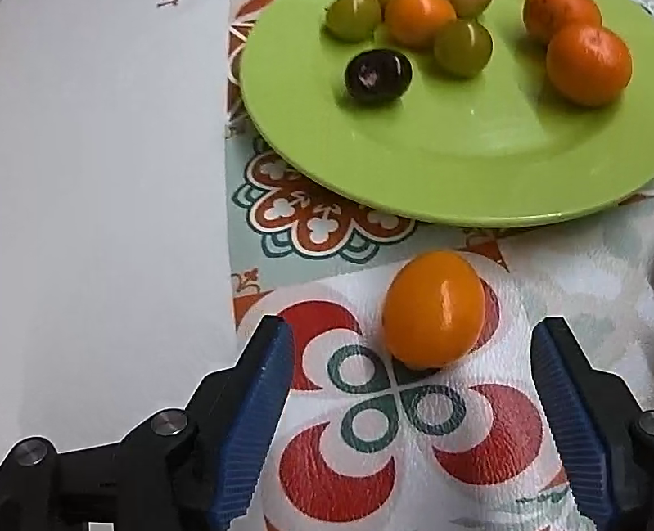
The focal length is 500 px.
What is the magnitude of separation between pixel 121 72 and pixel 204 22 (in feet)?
0.198

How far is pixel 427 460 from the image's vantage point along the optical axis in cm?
14.5

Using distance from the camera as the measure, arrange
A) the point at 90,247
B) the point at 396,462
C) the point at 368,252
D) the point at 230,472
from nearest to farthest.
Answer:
the point at 230,472 → the point at 396,462 → the point at 368,252 → the point at 90,247

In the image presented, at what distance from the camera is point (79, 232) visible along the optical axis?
20.9 cm

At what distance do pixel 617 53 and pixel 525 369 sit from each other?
0.455 ft

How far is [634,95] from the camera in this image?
188mm

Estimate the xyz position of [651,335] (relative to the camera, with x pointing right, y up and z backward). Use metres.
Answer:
(0.111, -0.028, -0.149)

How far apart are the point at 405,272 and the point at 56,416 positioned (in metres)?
0.142

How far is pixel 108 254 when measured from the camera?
0.201 metres

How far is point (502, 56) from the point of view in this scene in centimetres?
22.2

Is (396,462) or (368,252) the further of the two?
(368,252)

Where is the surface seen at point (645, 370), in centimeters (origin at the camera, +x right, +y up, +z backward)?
(10.5, -3.9, -14.4)

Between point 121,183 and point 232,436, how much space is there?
17.0cm

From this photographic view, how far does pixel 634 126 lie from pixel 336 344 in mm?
151

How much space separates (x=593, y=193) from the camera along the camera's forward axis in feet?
0.522

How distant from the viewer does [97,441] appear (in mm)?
162

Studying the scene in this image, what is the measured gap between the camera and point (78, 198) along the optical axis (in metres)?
0.220

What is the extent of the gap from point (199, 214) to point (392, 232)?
0.080 m

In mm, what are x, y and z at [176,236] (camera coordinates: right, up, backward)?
(-62, 10, -200)

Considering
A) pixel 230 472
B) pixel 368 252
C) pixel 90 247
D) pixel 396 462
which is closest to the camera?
pixel 230 472

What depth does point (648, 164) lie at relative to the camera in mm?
161

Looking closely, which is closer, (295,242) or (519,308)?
(519,308)

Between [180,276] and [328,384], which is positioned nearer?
[328,384]
